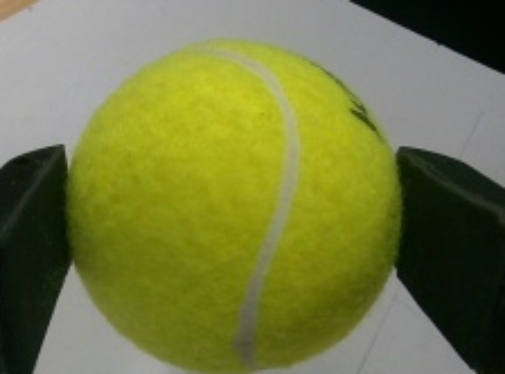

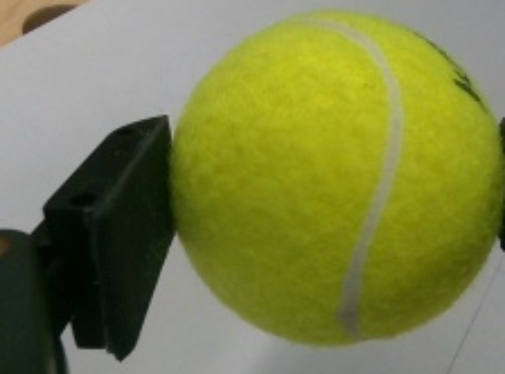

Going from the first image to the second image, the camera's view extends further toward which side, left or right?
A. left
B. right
A
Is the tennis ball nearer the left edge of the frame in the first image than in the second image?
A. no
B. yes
B
